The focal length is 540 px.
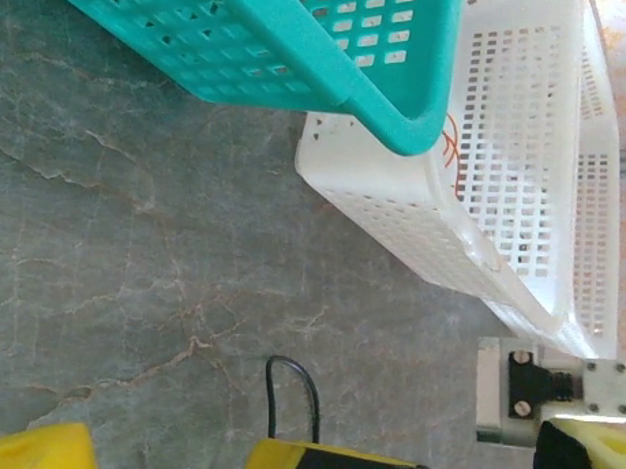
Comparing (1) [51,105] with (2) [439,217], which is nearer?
(1) [51,105]

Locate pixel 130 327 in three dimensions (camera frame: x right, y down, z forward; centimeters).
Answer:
(-7.6, 3.9, 22.1)

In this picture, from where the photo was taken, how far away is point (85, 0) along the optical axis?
191 mm

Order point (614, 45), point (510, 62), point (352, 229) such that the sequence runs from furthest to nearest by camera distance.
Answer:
1. point (614, 45)
2. point (510, 62)
3. point (352, 229)

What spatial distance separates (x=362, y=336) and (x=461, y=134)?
22.5 centimetres

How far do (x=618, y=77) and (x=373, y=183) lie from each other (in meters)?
0.599

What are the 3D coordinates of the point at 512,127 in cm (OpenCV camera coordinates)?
(17.5, -9.4, 47.5)

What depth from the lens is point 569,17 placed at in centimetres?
49.6

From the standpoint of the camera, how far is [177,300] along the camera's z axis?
0.792ft

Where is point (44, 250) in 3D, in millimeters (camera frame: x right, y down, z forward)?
(-98, 6, 194)

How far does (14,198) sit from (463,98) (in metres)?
0.416

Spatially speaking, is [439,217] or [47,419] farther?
[439,217]

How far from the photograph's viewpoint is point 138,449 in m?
0.220

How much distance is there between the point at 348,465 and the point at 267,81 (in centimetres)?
13.9

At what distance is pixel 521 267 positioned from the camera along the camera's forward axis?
1.387ft

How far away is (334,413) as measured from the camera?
1.109 feet

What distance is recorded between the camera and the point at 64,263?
0.199 m

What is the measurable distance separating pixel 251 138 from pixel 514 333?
0.465 m

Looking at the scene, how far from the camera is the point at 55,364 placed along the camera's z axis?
194 mm

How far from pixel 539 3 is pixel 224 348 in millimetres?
443

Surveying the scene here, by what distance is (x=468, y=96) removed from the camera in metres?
0.503

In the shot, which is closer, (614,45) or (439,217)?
(439,217)

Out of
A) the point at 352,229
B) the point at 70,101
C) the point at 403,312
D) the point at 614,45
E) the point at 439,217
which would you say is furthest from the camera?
the point at 614,45
